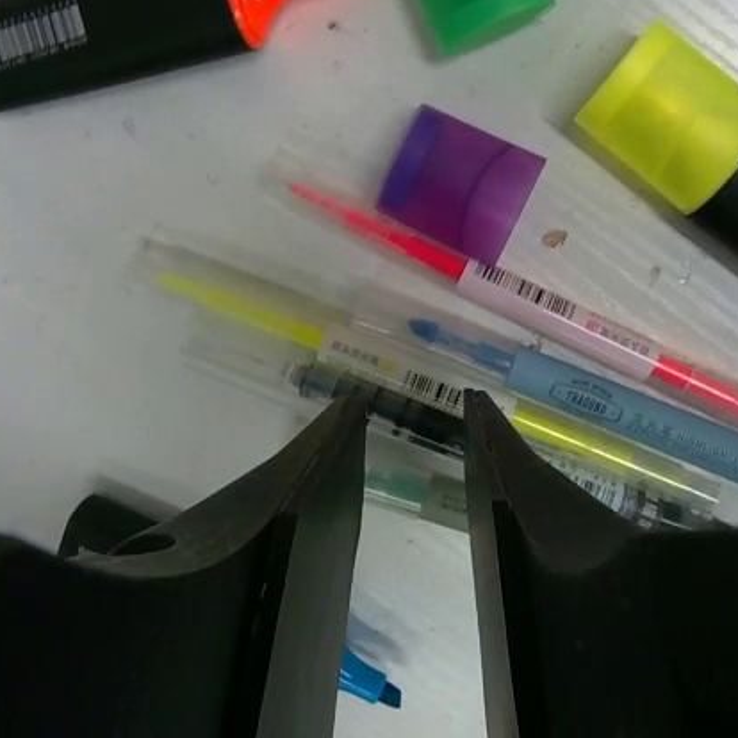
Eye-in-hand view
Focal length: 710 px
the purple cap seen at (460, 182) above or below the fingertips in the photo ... above
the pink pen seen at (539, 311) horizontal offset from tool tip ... right 2.9 centimetres
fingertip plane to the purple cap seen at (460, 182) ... 3.8 centimetres
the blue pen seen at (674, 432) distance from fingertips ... 6.1 centimetres
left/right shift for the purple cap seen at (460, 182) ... right 1.0 centimetres
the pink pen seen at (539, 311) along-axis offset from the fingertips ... 2.5 centimetres
